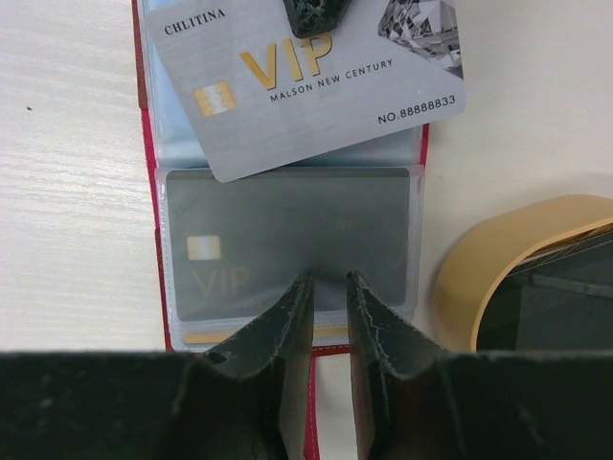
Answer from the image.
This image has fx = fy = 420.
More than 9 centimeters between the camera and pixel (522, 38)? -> yep
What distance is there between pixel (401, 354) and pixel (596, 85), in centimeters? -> roughly 16.2 centimeters
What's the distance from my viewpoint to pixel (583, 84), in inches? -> roughly 6.5 inches
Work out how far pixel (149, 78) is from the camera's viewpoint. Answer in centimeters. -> roughly 14.0 centimeters
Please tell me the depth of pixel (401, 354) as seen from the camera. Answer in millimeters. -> roughly 75 millimeters
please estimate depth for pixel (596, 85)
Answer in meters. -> roughly 0.166 meters
